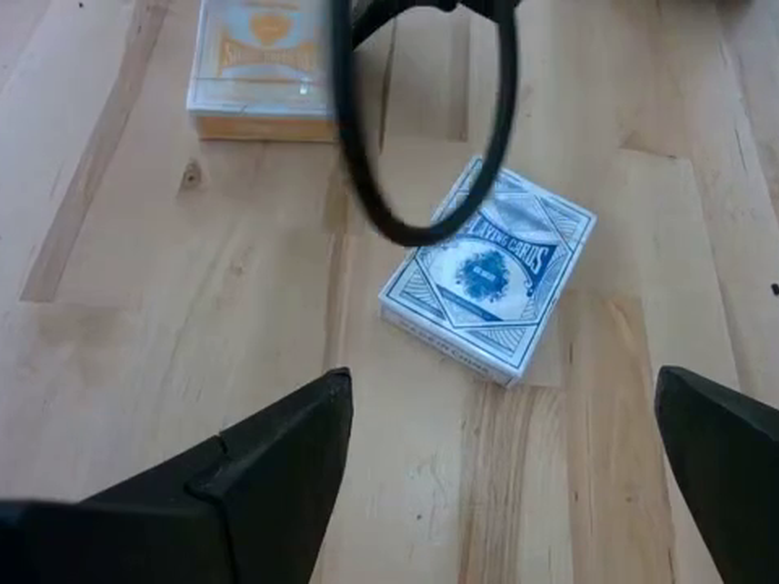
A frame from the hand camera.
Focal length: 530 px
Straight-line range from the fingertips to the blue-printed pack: 111mm.
